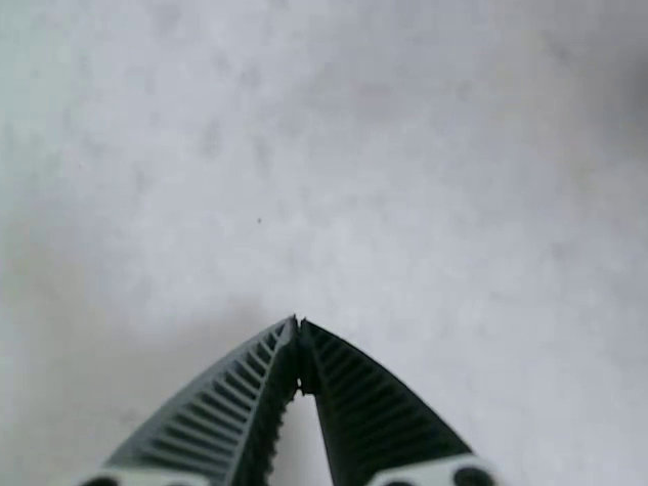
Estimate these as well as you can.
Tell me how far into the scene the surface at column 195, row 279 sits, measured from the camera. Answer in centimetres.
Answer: 14.6 centimetres
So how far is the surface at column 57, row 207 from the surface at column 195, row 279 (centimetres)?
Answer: 5.5 centimetres
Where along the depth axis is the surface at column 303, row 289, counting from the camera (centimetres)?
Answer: 14.1 centimetres
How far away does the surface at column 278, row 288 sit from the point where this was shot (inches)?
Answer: 5.6 inches
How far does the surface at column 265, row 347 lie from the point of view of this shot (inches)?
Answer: 4.4 inches
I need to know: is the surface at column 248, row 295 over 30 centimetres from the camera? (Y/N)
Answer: N
